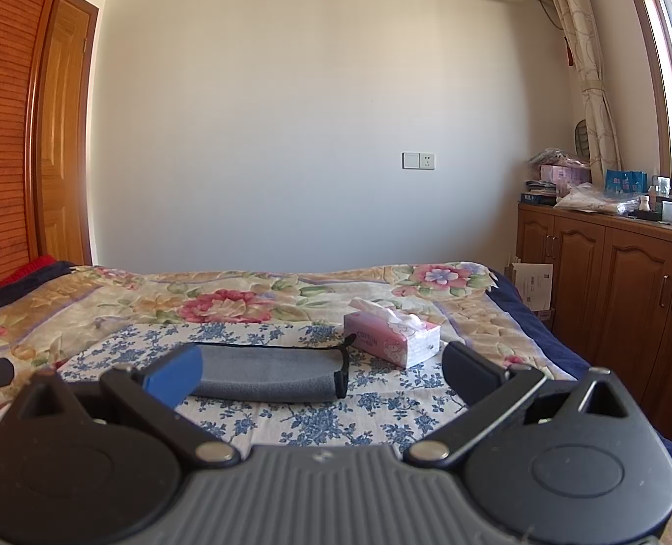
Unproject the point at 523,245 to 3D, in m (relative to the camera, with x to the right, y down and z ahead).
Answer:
(1.032, -0.142, 1.814)

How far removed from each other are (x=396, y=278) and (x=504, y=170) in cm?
116.4

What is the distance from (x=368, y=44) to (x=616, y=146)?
138.2 cm

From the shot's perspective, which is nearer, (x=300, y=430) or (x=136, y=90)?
(x=300, y=430)

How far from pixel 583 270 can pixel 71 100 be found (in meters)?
2.760

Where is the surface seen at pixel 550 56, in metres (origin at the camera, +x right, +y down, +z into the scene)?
(1.304, -1.274, 1.616)

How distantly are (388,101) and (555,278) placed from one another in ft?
3.976

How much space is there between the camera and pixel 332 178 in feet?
6.037

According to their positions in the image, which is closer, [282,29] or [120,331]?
[120,331]

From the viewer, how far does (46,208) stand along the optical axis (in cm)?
146.8

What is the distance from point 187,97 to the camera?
1724 mm

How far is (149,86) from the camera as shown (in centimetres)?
169.8

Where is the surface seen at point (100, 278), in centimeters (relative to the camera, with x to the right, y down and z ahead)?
(-77.4, 2.7, 102.0)

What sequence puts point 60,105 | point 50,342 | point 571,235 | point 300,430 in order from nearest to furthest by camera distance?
point 300,430
point 50,342
point 571,235
point 60,105

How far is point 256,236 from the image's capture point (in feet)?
6.288

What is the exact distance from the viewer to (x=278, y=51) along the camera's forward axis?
5.467 ft

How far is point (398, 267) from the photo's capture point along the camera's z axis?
3.866 ft

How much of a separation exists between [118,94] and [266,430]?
2174 mm

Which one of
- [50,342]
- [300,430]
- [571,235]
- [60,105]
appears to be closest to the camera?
[300,430]

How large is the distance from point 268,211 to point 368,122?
2.318ft

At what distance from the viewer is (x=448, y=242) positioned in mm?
1908

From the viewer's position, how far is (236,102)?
173.7 centimetres

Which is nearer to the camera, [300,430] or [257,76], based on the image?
[300,430]
